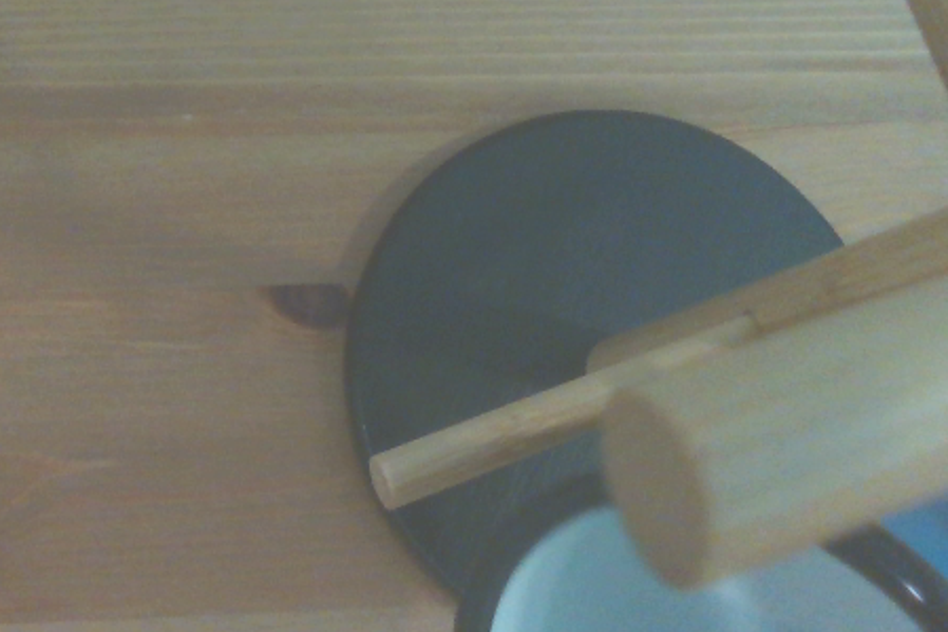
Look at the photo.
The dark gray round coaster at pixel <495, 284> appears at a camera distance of 373 millimetres.
